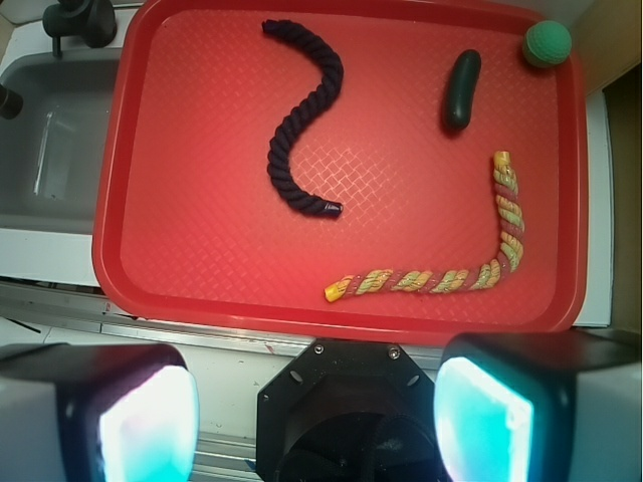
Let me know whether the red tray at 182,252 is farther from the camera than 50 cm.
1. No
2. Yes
1
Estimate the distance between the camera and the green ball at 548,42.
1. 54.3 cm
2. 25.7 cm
2
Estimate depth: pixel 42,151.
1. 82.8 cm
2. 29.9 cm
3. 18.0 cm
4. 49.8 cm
2
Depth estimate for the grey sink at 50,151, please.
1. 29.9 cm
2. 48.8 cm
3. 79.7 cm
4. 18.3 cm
1
